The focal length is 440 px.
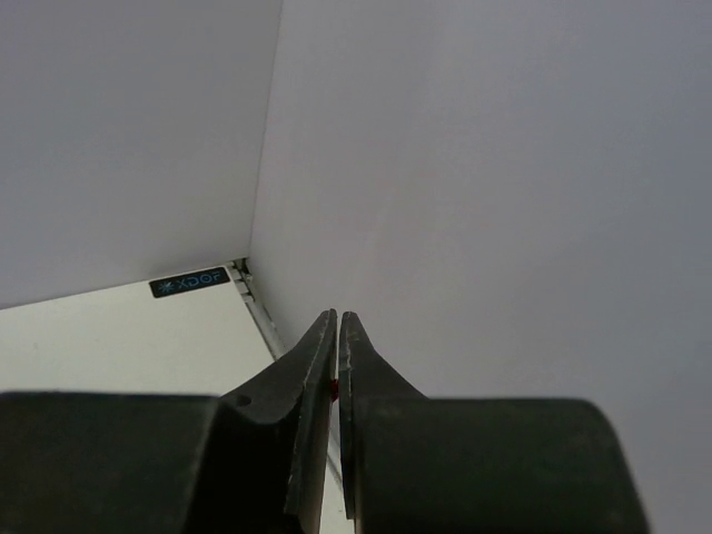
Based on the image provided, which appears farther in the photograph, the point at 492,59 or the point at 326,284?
the point at 326,284

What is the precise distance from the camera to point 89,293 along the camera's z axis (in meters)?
0.586

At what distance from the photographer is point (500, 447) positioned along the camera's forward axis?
1.29 inches

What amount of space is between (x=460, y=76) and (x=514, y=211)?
100mm

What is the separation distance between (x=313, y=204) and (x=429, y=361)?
22.2 cm

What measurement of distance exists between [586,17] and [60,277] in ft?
2.018

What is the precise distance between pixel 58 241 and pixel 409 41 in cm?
46.4

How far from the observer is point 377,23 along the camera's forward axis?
0.348 m

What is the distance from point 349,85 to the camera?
0.394m

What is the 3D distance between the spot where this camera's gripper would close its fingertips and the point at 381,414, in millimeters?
116

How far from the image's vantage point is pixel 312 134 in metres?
0.465

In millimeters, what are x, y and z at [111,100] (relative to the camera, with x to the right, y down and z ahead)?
(-249, -176, 438)

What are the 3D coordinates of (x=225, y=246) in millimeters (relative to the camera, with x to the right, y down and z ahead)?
(-201, -42, 668)

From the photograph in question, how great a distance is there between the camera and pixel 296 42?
1.476 feet

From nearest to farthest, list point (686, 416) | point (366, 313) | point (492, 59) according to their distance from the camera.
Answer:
point (686, 416) → point (492, 59) → point (366, 313)

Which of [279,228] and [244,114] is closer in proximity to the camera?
[244,114]

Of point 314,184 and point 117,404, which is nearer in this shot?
point 117,404

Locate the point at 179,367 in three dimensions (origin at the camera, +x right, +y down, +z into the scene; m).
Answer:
(-0.222, 0.118, 0.546)

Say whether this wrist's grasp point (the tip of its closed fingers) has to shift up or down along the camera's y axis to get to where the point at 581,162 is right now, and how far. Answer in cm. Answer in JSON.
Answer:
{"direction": "up", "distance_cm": 7.8}

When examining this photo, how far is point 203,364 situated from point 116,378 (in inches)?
3.92

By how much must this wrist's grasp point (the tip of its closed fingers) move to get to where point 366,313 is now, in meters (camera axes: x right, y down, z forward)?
(0.017, 0.025, 0.305)

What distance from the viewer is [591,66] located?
0.223 meters

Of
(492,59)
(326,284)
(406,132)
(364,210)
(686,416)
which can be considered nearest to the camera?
(686,416)

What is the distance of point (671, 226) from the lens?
208 mm

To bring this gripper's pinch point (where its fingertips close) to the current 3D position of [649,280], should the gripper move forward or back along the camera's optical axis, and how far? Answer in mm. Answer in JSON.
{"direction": "forward", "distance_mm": 74}

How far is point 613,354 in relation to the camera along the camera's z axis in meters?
0.250

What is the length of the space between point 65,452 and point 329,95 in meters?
0.432
